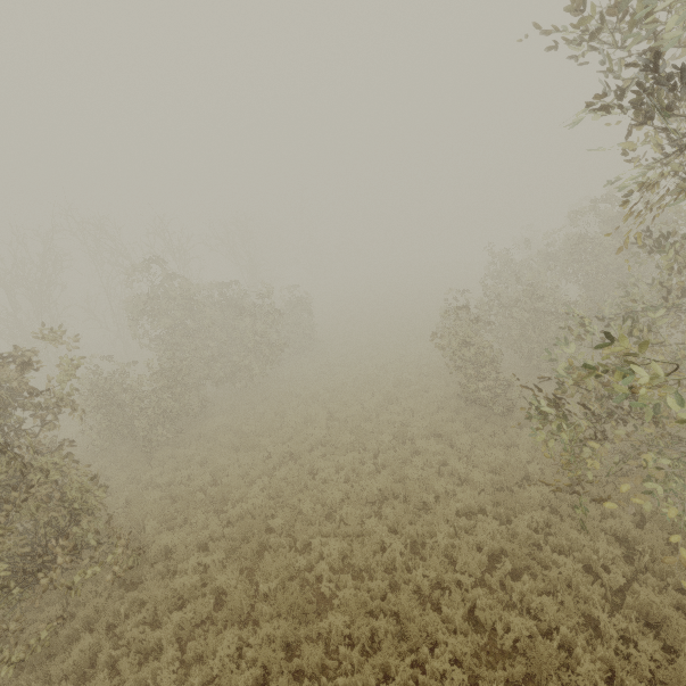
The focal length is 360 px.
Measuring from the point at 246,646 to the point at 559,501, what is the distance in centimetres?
853

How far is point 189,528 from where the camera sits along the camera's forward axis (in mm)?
10521

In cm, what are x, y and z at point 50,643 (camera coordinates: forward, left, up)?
(770, 636, -653)

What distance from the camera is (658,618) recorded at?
21.5 feet

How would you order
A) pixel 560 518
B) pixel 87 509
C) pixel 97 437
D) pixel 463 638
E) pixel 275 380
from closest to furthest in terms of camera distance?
pixel 463 638 < pixel 87 509 < pixel 560 518 < pixel 97 437 < pixel 275 380

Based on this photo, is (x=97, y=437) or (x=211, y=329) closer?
(x=97, y=437)

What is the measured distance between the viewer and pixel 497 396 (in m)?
14.4

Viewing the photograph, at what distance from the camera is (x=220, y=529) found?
1043 cm

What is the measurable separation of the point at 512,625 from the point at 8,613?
10136 mm

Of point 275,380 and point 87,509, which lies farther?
point 275,380

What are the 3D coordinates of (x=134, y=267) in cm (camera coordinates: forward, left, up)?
(1674, 965, 346)

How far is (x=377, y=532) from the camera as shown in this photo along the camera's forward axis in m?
9.28

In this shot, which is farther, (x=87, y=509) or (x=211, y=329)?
(x=211, y=329)

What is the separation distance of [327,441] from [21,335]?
68.1ft

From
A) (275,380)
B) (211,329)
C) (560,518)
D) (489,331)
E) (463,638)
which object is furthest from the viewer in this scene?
(275,380)

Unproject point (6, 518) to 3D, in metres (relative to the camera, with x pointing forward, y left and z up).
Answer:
(6.71, 6.36, -3.31)

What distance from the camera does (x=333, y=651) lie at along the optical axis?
23.3 feet

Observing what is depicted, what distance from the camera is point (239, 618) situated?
8018 mm

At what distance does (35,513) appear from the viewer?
696 cm

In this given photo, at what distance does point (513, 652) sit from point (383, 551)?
3306mm

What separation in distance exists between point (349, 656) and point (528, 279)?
14.5m
